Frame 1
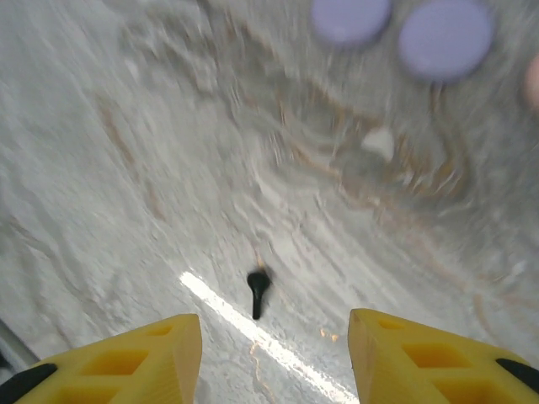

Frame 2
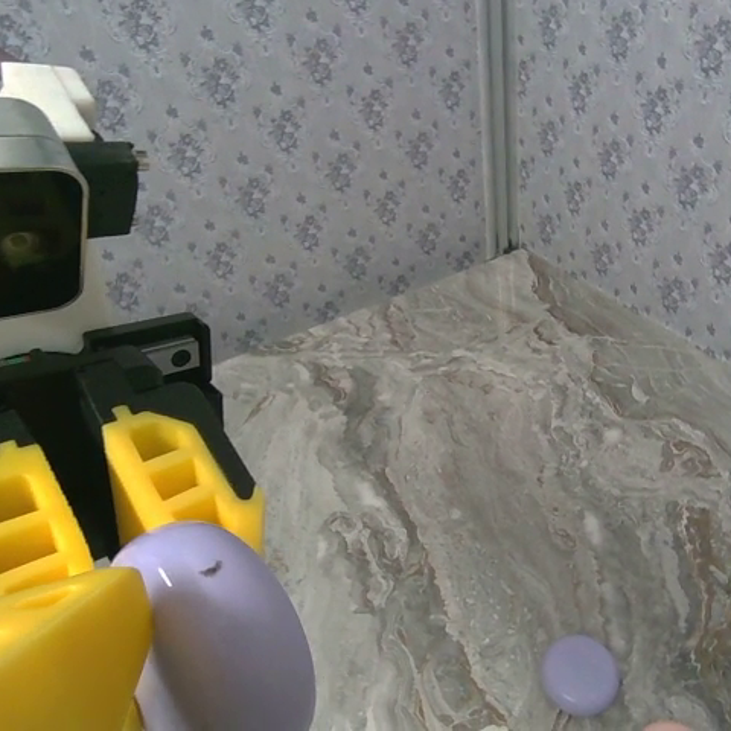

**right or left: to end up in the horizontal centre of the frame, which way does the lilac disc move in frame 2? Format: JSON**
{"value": "left"}

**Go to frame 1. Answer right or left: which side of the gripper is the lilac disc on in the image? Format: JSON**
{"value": "right"}

